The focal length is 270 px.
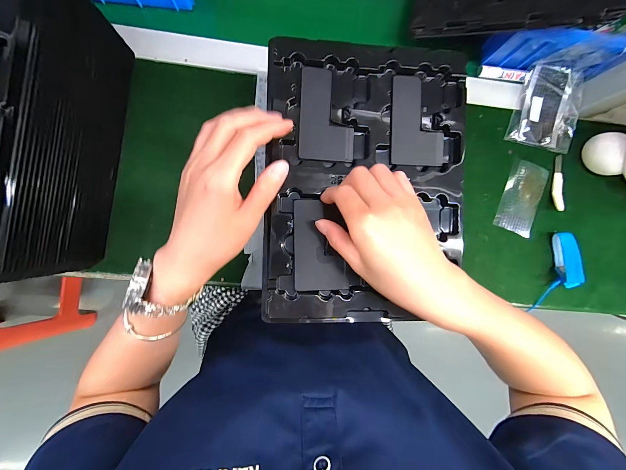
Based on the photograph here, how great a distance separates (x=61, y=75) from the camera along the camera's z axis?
268 millimetres

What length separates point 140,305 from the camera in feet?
0.772

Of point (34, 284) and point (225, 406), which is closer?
point (225, 406)

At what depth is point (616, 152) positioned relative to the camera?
0.376 meters

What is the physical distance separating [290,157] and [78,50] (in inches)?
9.59

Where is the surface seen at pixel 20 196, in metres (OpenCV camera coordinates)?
(-0.260, -0.034, 0.242)

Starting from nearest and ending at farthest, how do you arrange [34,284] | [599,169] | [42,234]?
[42,234]
[599,169]
[34,284]

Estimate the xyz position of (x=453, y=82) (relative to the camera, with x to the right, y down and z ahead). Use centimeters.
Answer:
(15.5, -16.8, 30.0)

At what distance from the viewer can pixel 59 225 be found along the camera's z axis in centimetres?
29.1

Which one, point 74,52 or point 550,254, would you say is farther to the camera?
point 550,254

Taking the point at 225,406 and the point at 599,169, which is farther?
the point at 599,169

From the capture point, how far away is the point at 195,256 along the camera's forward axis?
224 millimetres

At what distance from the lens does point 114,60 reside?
332 millimetres

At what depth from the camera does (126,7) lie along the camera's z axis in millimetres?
380

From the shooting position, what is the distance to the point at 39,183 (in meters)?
0.260

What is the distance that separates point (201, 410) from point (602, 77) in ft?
2.068

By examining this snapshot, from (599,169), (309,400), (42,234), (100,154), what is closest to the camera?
(309,400)

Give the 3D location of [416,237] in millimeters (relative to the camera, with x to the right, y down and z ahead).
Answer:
(86, 2, 226)

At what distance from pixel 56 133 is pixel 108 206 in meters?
0.108

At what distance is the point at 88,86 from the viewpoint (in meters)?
0.299

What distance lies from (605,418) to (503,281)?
0.176 meters

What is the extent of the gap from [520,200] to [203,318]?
57.7 centimetres

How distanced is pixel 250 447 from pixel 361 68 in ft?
1.166
